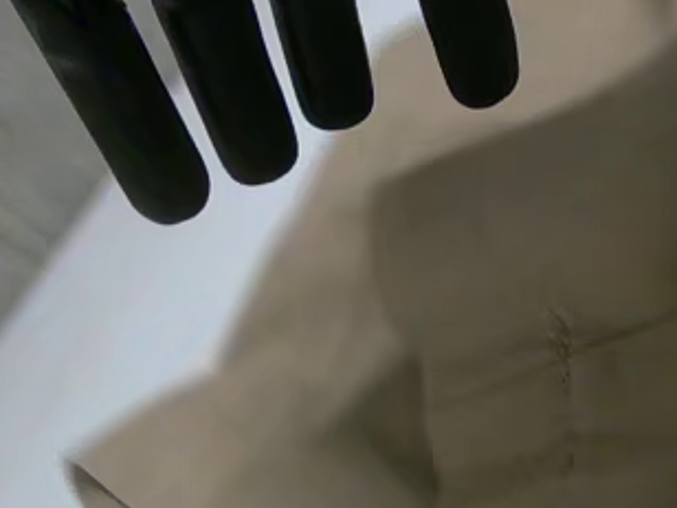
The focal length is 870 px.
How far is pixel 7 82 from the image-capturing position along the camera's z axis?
53.7cm

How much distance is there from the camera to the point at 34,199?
541 millimetres

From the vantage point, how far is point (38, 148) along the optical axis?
54.6cm

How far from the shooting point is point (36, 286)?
53.1 centimetres

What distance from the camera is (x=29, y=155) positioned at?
54.2 cm
